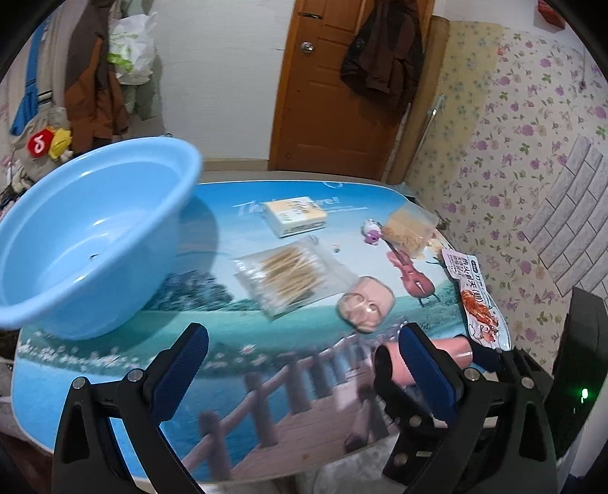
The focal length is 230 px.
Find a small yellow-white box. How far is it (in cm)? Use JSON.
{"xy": [288, 217], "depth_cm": 25.4}
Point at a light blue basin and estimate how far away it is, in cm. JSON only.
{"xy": [102, 271], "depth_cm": 7.9}
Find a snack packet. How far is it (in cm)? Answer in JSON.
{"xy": [486, 326], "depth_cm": 19.4}
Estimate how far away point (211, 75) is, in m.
1.000
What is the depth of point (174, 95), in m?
1.020
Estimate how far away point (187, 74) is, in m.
0.944
